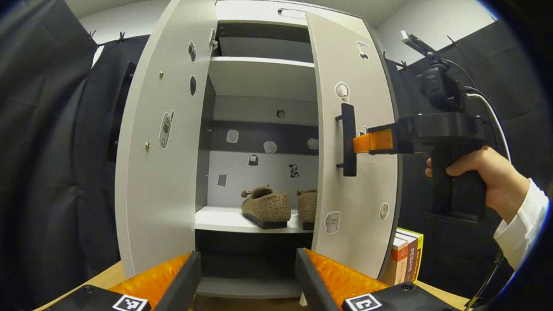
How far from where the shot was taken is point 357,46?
0.47 meters

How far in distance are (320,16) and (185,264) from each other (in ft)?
2.21

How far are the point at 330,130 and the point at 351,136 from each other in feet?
0.15

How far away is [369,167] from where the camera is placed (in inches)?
16.87

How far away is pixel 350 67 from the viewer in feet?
1.47

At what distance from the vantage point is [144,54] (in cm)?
17.6

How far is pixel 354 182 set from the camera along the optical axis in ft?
1.35

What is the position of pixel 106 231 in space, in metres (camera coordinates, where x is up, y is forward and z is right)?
(-0.445, 0.700, -0.853)

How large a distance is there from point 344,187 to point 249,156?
1.423 ft

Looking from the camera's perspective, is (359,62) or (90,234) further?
(90,234)

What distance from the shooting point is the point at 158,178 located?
0.24m

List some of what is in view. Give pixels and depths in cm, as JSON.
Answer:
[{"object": "shoe cabinet", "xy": [261, 11], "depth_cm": 47.5}, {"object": "white shelf", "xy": [223, 220], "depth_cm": 47.5}, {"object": "black handle", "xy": [347, 139], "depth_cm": 38.4}]

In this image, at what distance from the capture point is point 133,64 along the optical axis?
2.718 feet

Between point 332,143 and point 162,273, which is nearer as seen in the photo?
point 162,273

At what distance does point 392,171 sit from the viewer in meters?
0.45

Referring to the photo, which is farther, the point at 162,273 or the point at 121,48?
the point at 121,48

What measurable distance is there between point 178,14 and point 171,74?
0.12m

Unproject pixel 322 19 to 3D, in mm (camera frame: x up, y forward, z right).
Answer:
(441, 455, 151)
